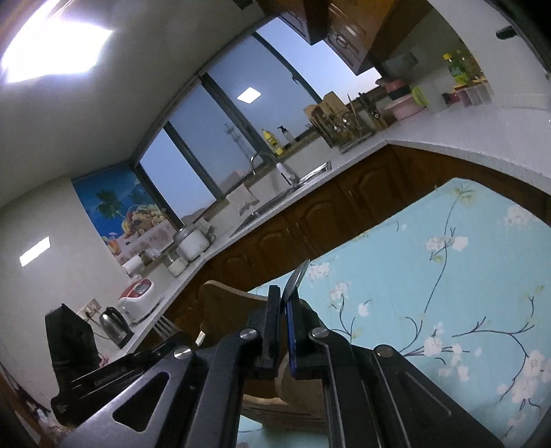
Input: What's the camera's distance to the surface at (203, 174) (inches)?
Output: 78.7 in
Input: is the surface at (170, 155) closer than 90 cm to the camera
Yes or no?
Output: no
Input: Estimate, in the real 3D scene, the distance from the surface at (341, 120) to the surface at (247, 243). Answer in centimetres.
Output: 102.5 cm
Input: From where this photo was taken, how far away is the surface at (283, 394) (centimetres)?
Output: 9.8 cm
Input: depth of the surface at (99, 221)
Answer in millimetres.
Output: 1447 mm
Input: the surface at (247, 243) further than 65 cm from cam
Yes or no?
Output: yes
